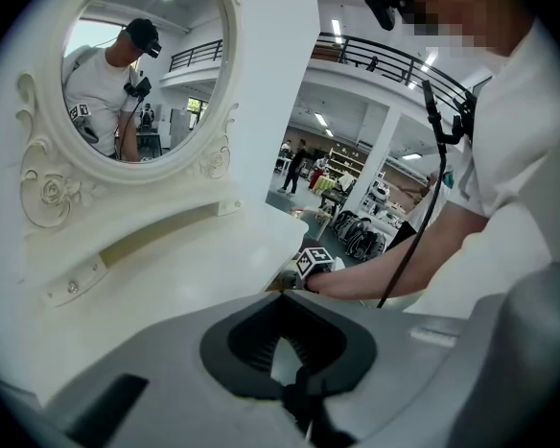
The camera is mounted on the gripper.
Estimate depth: the surface at <363, 153>. Measure in meters.

4.01

Estimate depth: the surface at <363, 114>. Measure in meters.

2.78

Estimate depth: the surface at <260, 216>. Measure in meters.

0.66

Estimate depth: the surface at <329, 204>. Measure in meters.

2.85

